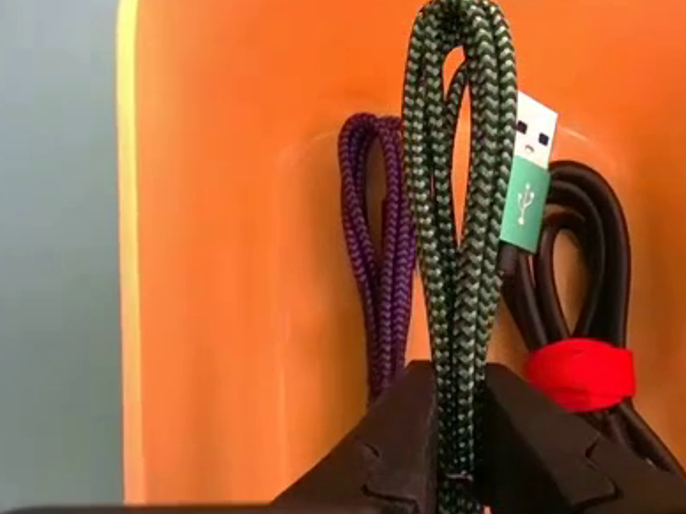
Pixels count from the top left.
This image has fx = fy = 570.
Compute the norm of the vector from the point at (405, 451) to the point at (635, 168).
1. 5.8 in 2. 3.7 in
1. 5.8 in
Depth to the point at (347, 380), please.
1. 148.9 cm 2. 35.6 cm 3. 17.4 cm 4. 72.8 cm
3. 17.4 cm
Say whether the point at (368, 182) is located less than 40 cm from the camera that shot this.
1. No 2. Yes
2. Yes
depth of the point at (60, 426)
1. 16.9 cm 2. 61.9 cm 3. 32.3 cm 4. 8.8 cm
1. 16.9 cm
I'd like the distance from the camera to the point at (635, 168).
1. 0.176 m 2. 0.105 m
1. 0.176 m
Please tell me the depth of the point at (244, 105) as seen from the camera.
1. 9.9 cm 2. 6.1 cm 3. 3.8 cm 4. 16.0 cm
4. 16.0 cm
